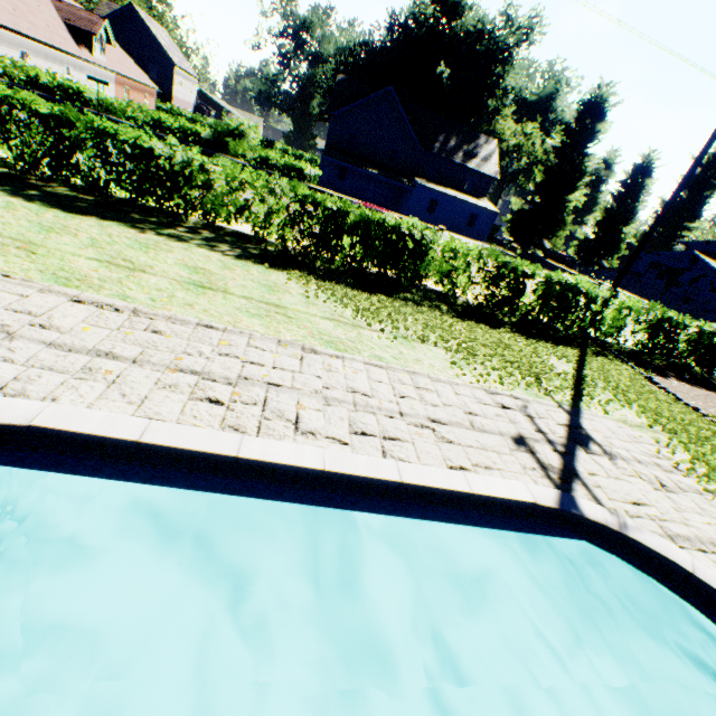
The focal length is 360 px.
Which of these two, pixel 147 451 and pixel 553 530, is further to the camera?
pixel 553 530

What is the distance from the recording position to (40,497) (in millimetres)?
3396

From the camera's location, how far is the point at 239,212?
916 centimetres

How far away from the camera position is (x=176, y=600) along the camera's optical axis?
4430 mm

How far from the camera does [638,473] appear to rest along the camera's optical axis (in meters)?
5.52

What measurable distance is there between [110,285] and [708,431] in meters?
12.4

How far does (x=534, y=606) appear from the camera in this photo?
4977mm

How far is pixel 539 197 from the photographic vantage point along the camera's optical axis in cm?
3591

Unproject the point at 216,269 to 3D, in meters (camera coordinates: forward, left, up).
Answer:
(7.43, 2.94, 1.85)

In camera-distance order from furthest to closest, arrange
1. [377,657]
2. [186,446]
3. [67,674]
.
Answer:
[377,657] → [67,674] → [186,446]

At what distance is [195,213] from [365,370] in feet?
23.8

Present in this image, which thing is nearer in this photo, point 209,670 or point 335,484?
point 335,484

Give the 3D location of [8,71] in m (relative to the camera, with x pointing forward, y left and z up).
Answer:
(19.92, 19.45, 15.97)

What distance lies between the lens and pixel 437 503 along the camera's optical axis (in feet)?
13.2

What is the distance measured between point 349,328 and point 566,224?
1435 inches

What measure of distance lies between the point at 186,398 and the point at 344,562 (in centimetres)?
271

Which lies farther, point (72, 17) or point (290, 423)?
point (72, 17)

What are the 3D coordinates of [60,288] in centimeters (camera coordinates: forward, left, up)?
(493, 409, 96)

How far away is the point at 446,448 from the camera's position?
454 cm

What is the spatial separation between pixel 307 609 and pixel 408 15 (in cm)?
6973

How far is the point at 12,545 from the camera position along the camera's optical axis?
144 inches

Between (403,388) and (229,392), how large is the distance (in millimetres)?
2574

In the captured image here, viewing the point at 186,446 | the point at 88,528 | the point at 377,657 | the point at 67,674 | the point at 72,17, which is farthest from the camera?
the point at 72,17
